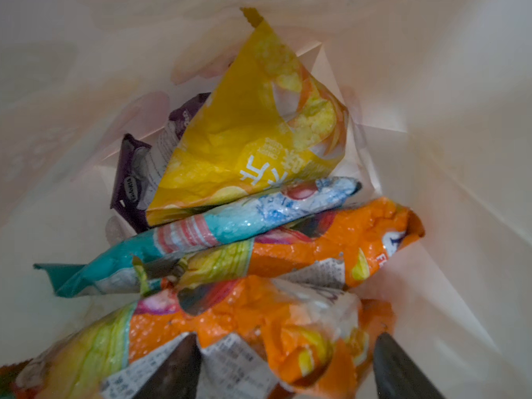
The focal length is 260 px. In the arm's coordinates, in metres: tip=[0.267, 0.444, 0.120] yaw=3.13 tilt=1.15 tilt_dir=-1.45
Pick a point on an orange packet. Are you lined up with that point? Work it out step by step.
Orange packet: at (239, 321)
Where the gripper would land if lowered vertically: (285, 345)
Error right in the picture ≈ -0.015 m
Error up in the picture ≈ 0.006 m
Picture right, in the arm's axes = (cos(yaw), sin(yaw)) = (cos(3.13), sin(3.13)) = (-1.000, 0.012)
Picture up, in the arm's axes = (-sin(yaw), cos(yaw)) = (-0.012, -1.000)
Move = error right × picture right + error up × picture up = -0.015 × (-1.000, 0.012) + 0.006 × (-0.012, -1.000) = (0.015, -0.006) m
Goal = tip + move = (0.267, 0.444) + (0.015, -0.006) = (0.282, 0.438) m
Length of the move = √(0.015² + (-0.006)²) = 0.016 m
Lined up (within 0.02 m)? 0.016 < 0.02, so yes
